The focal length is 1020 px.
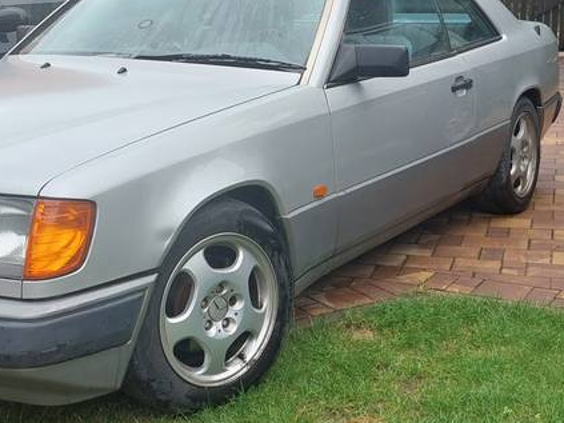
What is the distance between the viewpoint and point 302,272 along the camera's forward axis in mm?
3651

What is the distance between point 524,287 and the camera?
4.40 m

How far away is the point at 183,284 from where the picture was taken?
3108 mm

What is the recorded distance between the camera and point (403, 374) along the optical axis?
11.3ft

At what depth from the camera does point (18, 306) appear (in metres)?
2.61

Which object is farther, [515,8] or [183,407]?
[515,8]

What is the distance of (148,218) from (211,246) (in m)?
0.35

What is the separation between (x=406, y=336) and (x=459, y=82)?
56.7 inches

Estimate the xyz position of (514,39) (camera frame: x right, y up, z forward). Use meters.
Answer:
(1.24, 0.92, 5.47)

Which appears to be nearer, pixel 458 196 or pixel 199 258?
pixel 199 258

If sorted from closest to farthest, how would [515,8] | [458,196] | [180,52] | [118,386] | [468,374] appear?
[118,386] < [468,374] < [180,52] < [458,196] < [515,8]

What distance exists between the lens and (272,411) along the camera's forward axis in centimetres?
313

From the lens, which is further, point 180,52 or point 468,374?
point 180,52

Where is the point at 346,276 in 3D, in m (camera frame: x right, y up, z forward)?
(0.29, -0.30, 4.62)

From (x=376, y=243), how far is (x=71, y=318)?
1.88 metres

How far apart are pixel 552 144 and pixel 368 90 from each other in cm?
449

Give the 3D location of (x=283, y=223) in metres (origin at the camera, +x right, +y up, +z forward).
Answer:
(0.00, -0.04, 3.48)

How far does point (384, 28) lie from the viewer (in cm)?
437

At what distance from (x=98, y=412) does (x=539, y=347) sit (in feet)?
5.11

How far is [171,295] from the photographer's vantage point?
3113mm

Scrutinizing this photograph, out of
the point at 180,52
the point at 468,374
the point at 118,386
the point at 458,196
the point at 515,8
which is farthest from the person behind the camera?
the point at 515,8

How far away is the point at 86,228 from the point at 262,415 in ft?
2.81

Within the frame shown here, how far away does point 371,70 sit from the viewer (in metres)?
3.72
